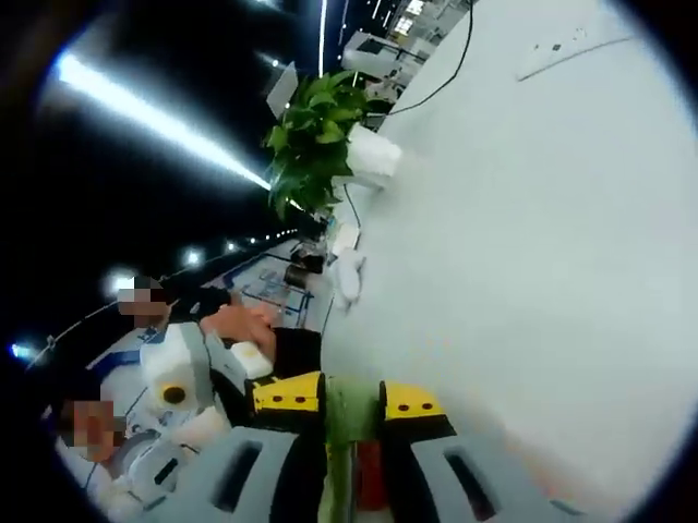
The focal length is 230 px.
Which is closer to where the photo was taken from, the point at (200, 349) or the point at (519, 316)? The point at (519, 316).
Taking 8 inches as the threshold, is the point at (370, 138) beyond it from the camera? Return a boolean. true
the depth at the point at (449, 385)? It's about 5.2 inches away.
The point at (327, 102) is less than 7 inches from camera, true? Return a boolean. false
